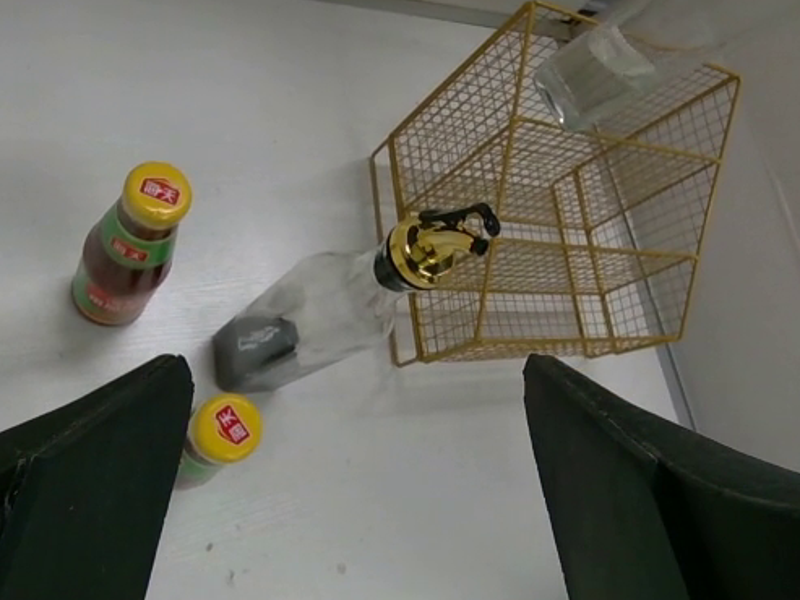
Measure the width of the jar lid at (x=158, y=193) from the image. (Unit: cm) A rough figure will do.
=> 3 centimeters.
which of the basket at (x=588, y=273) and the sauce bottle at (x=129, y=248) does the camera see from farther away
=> The basket.
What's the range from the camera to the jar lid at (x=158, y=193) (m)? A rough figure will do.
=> 0.32 meters.
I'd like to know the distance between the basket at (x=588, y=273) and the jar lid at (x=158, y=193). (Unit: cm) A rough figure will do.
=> 56 centimeters.
